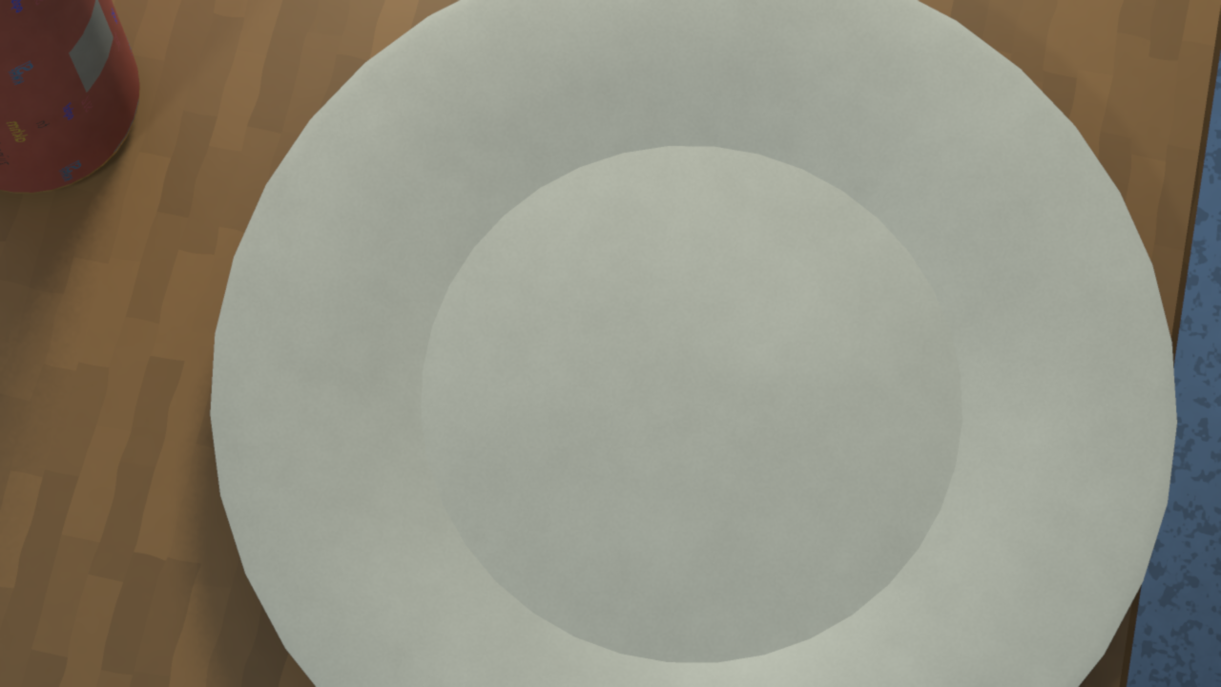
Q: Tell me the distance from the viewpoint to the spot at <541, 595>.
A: Roughly 607 millimetres
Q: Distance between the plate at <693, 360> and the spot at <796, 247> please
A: Roughly 39 millimetres
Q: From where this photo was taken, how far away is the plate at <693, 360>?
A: Roughly 625 millimetres
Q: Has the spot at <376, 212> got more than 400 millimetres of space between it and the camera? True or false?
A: True
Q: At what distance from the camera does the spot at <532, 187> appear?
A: Roughly 639 millimetres
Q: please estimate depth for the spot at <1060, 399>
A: Roughly 615 millimetres
